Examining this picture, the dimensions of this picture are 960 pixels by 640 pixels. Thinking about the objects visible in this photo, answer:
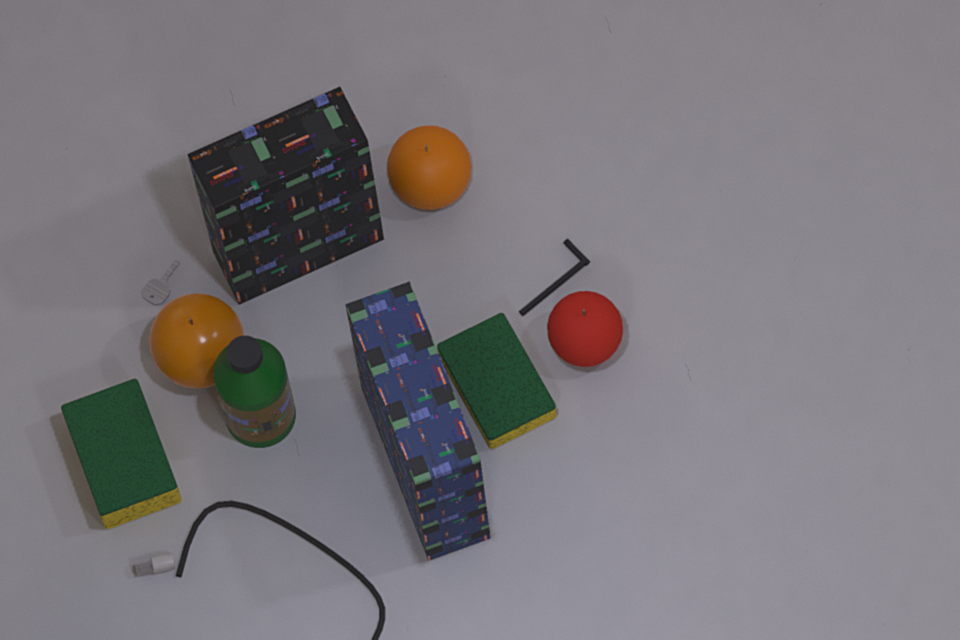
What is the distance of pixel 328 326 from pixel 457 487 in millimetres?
287

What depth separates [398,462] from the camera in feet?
11.169

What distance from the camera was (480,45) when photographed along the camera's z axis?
144.49 inches

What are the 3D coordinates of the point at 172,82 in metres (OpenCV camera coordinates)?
(-0.283, -0.218, 3.670)

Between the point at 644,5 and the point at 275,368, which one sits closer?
the point at 275,368

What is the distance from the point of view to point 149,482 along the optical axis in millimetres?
3471

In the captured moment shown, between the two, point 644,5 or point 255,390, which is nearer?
point 255,390

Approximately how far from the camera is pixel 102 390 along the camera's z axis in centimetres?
350.7

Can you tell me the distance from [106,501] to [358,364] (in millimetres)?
249

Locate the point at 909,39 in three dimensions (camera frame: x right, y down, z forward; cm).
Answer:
(39.3, -25.7, 365.2)

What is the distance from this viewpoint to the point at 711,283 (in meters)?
3.565

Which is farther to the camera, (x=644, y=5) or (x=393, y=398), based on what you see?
(x=644, y=5)

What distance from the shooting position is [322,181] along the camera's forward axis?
3.437 metres

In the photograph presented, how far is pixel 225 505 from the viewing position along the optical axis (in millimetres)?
3498

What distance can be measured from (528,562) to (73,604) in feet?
1.305

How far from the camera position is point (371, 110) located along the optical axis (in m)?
3.649

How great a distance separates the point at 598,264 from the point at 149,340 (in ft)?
1.337

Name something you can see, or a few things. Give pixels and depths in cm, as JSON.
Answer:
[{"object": "bottle", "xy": [254, 392], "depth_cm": 342.3}, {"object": "box", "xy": [419, 420], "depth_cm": 331.9}]
